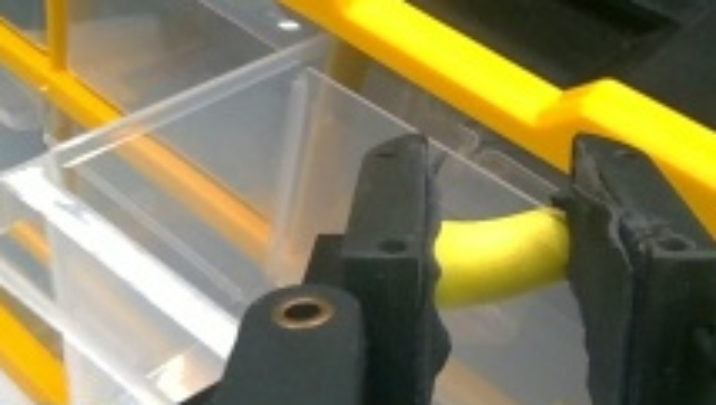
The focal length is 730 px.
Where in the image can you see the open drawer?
(235, 232)

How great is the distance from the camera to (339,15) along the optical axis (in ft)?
0.56

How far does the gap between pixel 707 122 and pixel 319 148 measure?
91mm

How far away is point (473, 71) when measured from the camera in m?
0.16

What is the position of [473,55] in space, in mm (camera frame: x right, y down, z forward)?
(26, -33, 161)

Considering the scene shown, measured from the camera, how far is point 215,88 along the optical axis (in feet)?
0.51

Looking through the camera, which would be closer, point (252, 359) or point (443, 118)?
point (252, 359)

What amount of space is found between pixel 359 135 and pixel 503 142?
0.04 metres

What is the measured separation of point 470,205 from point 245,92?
5.6 centimetres

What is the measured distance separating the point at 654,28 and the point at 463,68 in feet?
0.22

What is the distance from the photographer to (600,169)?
93mm

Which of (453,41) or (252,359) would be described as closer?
(252,359)

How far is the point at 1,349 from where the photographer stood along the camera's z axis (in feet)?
1.34

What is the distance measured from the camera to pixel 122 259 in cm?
11.8

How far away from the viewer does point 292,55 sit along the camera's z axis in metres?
0.17

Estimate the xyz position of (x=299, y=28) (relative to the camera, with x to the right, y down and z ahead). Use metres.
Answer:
(-0.014, -0.044, 0.183)

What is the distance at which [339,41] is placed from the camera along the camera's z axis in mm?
177
